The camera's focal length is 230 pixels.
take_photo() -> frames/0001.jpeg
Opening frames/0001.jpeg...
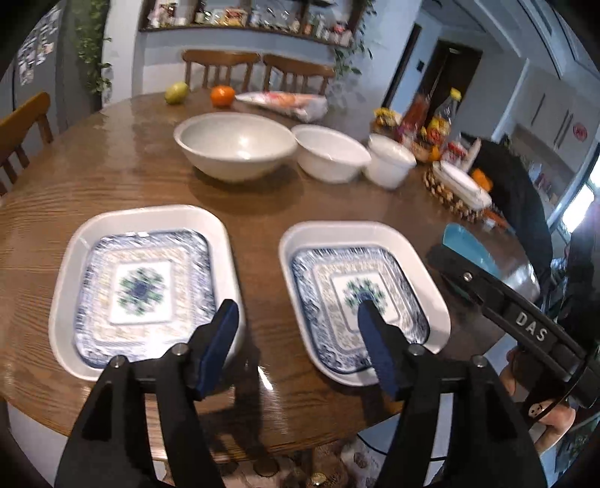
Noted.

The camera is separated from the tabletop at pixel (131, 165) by 9 inches.
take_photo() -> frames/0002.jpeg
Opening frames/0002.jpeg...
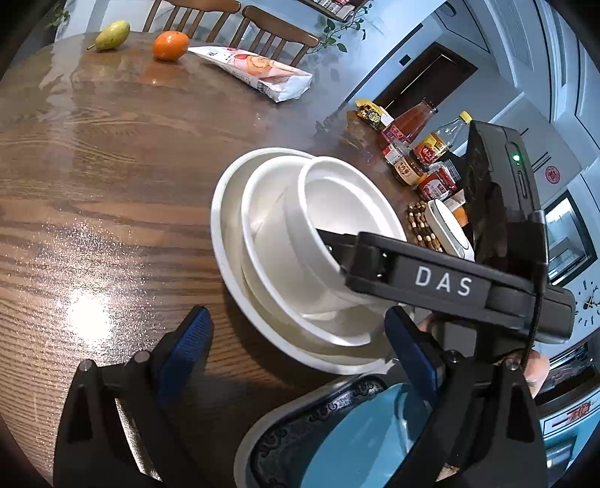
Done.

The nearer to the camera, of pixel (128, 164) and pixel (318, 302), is pixel (318, 302).
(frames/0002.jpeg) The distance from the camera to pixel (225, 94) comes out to 10 inches.
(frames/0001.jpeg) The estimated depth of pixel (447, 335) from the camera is 6 inches.
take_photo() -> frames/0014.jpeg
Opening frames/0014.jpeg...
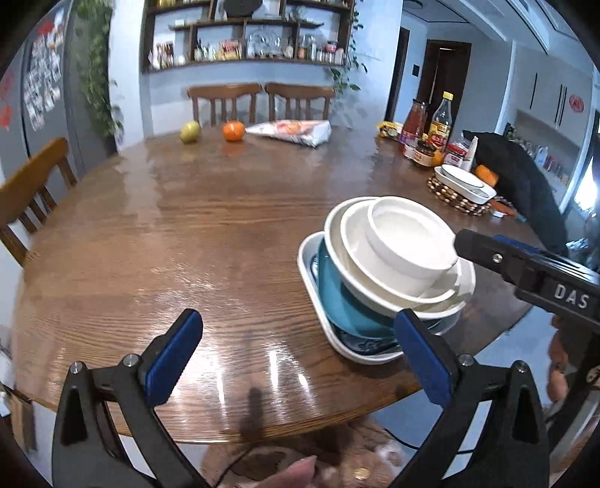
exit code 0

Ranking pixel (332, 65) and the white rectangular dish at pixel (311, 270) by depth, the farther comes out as pixel (332, 65).
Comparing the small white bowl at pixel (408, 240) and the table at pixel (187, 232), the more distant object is the table.
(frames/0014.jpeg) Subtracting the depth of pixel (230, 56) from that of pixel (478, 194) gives -23 inches.
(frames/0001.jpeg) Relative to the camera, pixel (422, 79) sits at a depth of 97 inches.
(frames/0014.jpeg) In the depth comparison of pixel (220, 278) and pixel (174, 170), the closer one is pixel (220, 278).
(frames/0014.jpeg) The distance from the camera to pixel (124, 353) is 5 inches.
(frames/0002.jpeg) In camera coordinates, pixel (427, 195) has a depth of 19 inches.
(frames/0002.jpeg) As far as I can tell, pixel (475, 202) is 4 inches from the camera.
